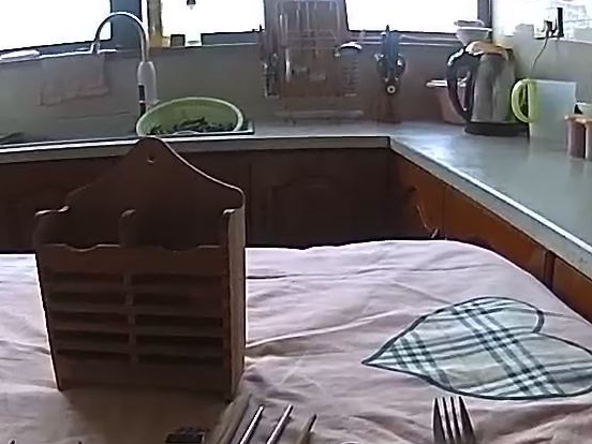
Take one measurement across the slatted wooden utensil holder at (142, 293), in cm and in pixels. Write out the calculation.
Physical size ≈ 18.7 cm
Edge pixels: (137, 387), (141, 138)
Apparent size = √((141 - 137)² + (387 - 138)²) = 249 px
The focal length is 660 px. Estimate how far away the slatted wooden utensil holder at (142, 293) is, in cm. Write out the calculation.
Distance = focal length × physical size / apparent size = 660 × 18.7 / 249 = 49.6 cm
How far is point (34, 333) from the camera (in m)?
0.61
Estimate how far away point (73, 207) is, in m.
0.51
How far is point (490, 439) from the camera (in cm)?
39.2
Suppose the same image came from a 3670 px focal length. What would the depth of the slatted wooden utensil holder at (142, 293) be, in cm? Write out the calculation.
Distance = focal length × physical size / apparent size = 3670 × 18.7 / 249 = 275.6 cm
